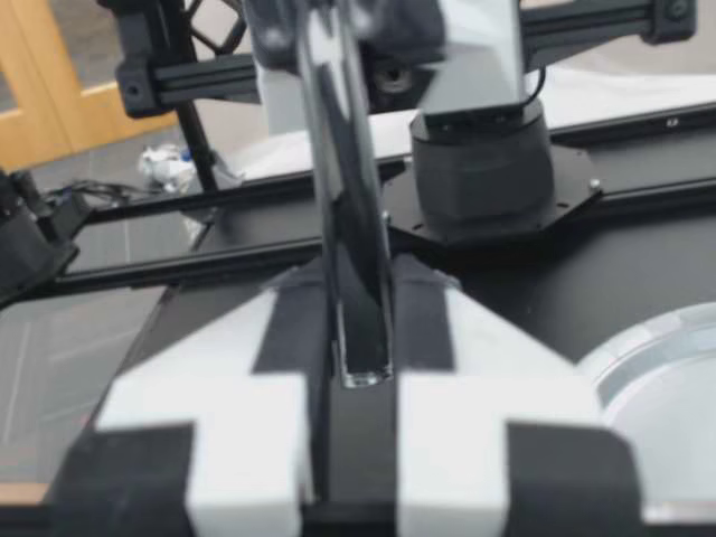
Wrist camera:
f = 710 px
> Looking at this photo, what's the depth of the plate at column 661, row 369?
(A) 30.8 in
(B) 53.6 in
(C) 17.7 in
(C)
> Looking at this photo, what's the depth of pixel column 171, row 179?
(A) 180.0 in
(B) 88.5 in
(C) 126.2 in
(C)
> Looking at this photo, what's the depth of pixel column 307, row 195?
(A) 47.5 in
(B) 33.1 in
(B)
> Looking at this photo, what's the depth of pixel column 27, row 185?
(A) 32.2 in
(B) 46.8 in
(A)
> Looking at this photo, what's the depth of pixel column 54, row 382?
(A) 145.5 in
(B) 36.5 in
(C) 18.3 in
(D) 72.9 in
(D)
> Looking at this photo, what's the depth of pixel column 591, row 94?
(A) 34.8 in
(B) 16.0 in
(A)
